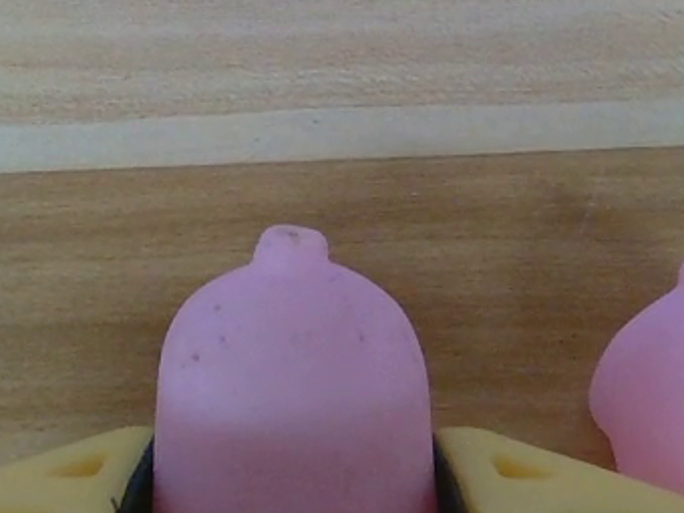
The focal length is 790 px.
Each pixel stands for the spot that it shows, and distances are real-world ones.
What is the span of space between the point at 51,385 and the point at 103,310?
0.012 meters

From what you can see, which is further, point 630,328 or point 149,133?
point 149,133

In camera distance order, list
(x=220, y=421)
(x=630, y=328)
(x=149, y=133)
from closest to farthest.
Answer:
(x=220, y=421) < (x=630, y=328) < (x=149, y=133)

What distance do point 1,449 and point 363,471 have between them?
0.052 m

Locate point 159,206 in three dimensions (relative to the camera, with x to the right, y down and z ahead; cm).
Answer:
(-2.8, -0.8, 12.0)

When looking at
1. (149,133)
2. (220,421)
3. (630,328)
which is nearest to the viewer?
(220,421)

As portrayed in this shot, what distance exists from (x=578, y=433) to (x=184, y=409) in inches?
2.18

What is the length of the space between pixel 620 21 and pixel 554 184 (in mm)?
38

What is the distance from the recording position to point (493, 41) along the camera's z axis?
138 mm

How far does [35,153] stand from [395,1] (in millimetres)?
69

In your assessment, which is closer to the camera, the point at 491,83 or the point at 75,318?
the point at 75,318

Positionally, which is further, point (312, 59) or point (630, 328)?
point (312, 59)

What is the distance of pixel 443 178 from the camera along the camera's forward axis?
0.126 m

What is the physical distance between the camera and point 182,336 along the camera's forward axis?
91 mm

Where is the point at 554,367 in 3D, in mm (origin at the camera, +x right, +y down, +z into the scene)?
(29, 15, 114)

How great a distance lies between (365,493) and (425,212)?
0.174 ft

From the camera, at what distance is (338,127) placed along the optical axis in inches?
5.06

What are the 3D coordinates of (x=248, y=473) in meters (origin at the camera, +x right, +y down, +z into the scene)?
(-0.009, 0.021, 0.079)

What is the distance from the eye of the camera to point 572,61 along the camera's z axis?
138 mm

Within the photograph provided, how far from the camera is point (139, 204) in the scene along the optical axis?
4.73 inches

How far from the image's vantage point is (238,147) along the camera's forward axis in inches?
4.94

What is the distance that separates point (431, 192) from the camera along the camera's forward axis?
124 millimetres

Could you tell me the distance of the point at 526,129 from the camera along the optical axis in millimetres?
131
